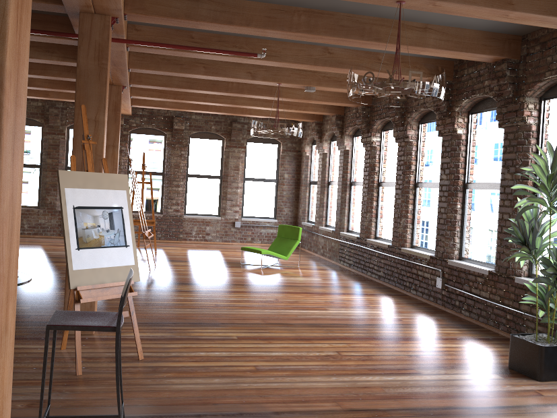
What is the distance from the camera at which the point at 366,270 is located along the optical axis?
10.9m

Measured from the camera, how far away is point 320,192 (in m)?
13.9

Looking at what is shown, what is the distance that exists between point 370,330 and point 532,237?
7.02ft

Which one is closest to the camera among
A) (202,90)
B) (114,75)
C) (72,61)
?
(72,61)

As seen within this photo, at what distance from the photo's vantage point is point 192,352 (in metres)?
5.40

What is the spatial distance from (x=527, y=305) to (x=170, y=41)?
511 centimetres

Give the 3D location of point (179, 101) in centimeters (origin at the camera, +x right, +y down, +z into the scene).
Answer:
(-197, -214, 1180)

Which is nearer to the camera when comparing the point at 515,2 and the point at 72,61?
the point at 515,2

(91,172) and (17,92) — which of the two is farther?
(91,172)

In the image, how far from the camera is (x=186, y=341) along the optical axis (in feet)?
18.9

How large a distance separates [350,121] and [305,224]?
3.70m

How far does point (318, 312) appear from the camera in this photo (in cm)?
749

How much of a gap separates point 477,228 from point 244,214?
337 inches

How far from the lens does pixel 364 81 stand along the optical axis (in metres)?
4.69

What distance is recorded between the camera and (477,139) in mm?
7905

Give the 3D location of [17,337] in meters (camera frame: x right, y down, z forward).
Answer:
(-2.42, 1.19, 5.53)

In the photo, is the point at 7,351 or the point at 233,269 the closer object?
the point at 7,351

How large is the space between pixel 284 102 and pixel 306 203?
3815 mm

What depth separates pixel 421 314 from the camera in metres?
7.76

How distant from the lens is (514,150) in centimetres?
681

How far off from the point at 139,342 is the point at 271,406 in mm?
1462

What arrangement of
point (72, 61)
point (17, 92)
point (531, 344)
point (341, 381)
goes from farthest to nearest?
point (72, 61) → point (531, 344) → point (341, 381) → point (17, 92)

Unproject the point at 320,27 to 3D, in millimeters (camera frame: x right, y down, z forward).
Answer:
(440, -1883, 6161)
